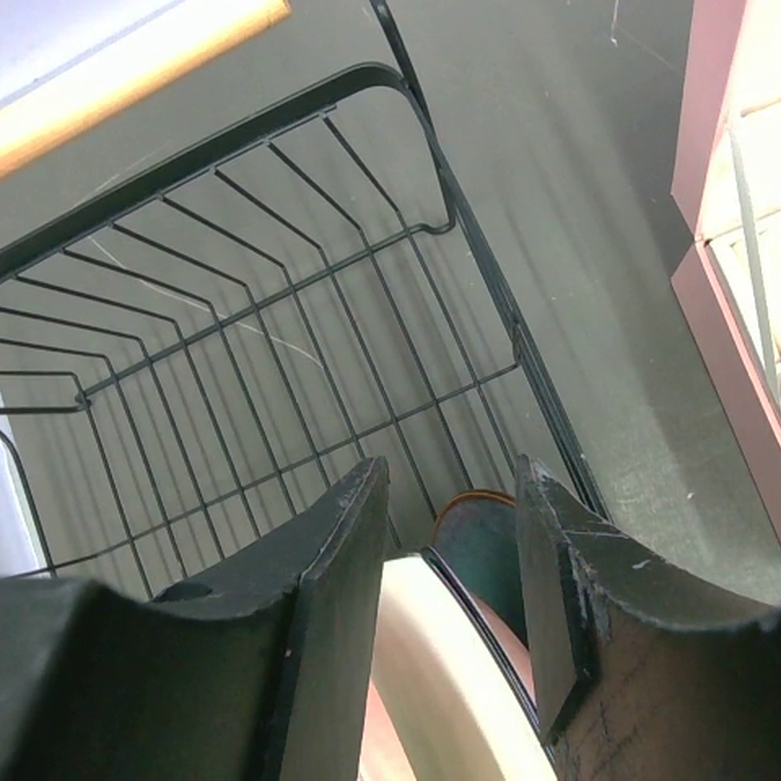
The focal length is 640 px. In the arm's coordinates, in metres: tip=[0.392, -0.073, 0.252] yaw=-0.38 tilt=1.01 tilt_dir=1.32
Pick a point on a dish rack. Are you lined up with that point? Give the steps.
Dish rack: pixel (243, 324)
Spot straight below the gripper: (530, 472)
Error right in the picture ≈ -0.180 m
Error up in the picture ≈ 0.094 m
Picture right, in the arm's axes = (cos(yaw), sin(yaw)) = (cos(-0.38), sin(-0.38)) = (0.929, -0.371)
Picture up, in the arm's axes = (-sin(yaw), cos(yaw)) = (0.371, 0.929)
Move = error right × picture right + error up × picture up = -0.180 × (0.929, -0.371) + 0.094 × (0.371, 0.929) = (-0.132, 0.154) m
New position = tip + move = (0.392, -0.073) + (-0.132, 0.154) = (0.260, 0.081) m
Length of the move = √((-0.132)² + 0.154²) = 0.203 m
Lined up (within 0.02 m)? 0.203 ≥ 0.02, so no
